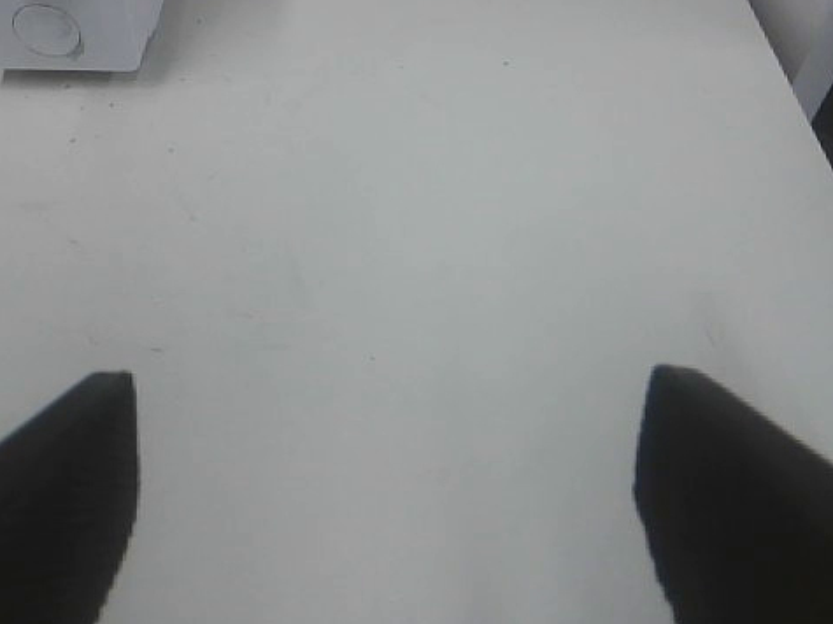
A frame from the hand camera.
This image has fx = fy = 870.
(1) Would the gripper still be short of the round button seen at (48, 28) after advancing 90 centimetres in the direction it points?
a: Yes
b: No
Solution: b
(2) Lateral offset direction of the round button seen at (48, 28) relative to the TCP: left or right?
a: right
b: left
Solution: b
